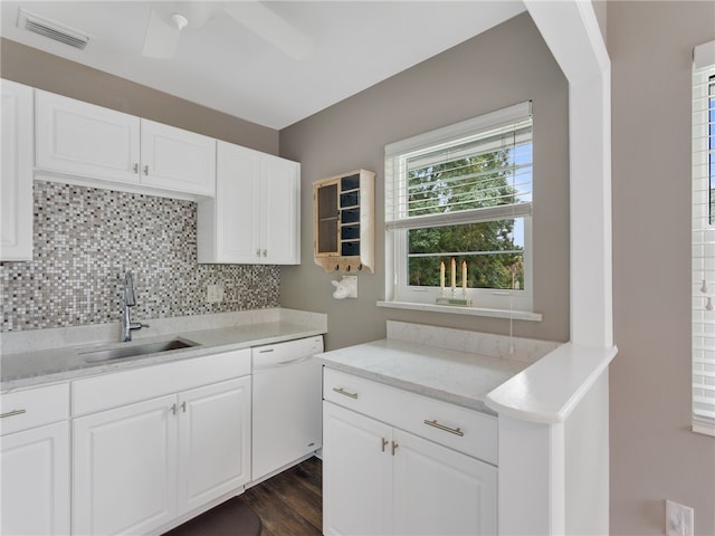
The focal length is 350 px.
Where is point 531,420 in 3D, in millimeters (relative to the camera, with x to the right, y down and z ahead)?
(390, 342, 793)

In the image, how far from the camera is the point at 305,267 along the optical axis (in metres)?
2.79

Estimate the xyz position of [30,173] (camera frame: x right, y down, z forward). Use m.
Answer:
(-1.54, -0.45, 1.67)

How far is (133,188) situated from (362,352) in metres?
1.70

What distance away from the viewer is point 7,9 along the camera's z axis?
162 cm

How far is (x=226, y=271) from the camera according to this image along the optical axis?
271 centimetres

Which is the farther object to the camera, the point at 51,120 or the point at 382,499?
the point at 51,120

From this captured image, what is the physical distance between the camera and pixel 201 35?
1804 millimetres

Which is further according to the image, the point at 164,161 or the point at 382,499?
the point at 164,161

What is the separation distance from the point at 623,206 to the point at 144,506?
256cm

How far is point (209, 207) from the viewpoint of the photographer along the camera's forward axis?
7.86 ft

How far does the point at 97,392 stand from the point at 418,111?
2194mm

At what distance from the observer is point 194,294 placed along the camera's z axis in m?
2.53

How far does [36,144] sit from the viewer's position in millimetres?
1677

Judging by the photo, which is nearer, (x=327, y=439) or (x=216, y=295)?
(x=327, y=439)

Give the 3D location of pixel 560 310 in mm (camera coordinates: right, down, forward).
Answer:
(898, 190, 1564)

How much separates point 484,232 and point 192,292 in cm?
199

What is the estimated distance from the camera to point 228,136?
8.99 ft

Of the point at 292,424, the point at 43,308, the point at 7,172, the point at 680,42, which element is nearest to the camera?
the point at 680,42

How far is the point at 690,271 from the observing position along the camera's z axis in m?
1.30

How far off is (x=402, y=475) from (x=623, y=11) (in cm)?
205

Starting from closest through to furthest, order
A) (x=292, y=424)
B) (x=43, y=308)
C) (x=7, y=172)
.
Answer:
(x=7, y=172), (x=43, y=308), (x=292, y=424)

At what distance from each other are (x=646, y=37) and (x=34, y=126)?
268cm
